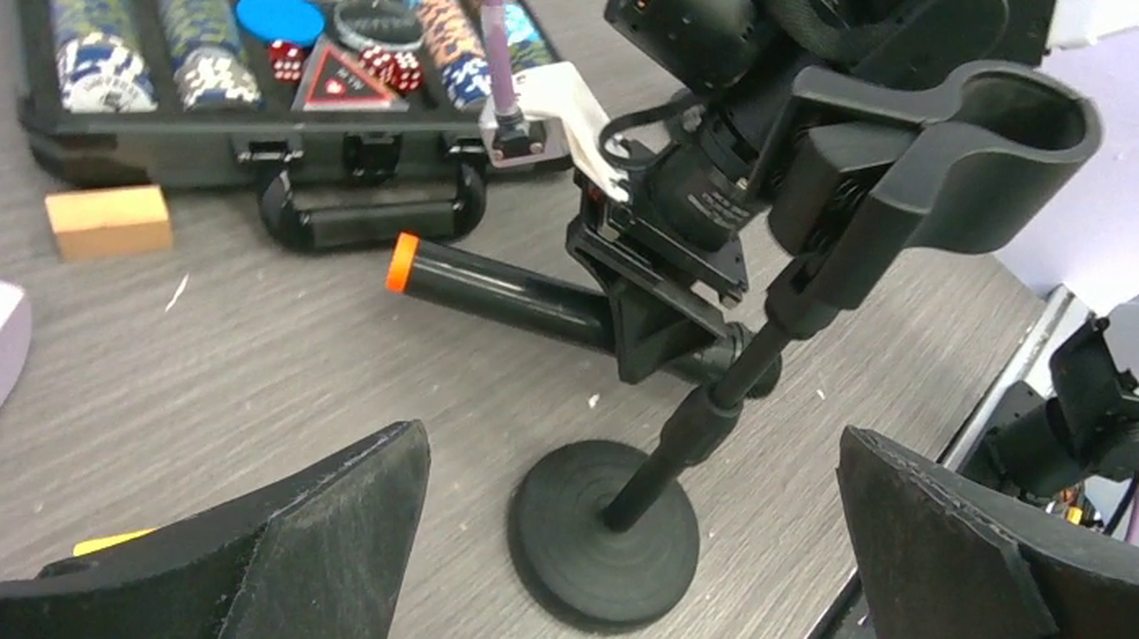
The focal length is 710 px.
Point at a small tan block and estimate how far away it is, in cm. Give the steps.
Pixel: (109, 220)
Opposite edges: (106, 190), (112, 256)
Apparent size = √((112 - 106)² + (256 - 190)²) = 66 px
Physical size ≈ 3.5 cm
Distance from the camera = focal length × physical size / apparent size = 710 × 3.5 / 66 = 37.7 cm
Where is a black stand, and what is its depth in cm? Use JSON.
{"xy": [602, 534], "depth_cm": 37.8}
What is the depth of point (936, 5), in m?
0.24
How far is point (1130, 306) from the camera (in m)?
0.44
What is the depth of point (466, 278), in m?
0.39
